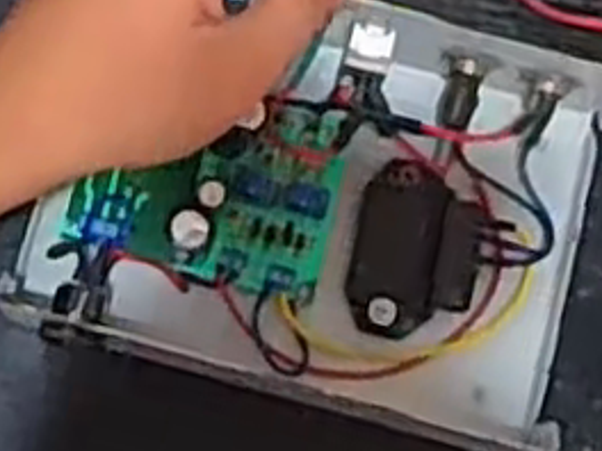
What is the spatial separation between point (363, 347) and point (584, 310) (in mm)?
94

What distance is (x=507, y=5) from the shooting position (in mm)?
586

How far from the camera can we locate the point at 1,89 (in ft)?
1.346

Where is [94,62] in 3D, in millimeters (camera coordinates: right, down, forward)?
(-61, -49, 411)

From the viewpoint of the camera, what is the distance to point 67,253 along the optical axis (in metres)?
0.519

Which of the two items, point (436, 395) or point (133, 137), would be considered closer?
point (133, 137)

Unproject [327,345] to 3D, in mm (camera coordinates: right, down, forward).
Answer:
(9, 45, 536)

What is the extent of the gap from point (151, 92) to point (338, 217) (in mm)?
145

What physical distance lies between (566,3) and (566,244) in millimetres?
104

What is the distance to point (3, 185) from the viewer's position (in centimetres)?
41.5

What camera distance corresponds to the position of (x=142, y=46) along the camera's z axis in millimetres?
414

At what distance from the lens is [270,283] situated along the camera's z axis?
533mm

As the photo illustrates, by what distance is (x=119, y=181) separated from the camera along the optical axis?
1.763ft

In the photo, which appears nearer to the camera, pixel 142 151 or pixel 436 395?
pixel 142 151

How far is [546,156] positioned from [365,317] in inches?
3.82

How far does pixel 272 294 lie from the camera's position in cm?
53.3

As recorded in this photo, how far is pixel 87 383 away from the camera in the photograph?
21.28 inches

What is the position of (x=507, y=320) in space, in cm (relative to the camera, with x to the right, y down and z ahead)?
(7.8, 3.6, 54.8)

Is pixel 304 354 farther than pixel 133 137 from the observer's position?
Yes

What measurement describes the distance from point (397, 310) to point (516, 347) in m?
0.049

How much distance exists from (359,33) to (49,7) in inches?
5.91
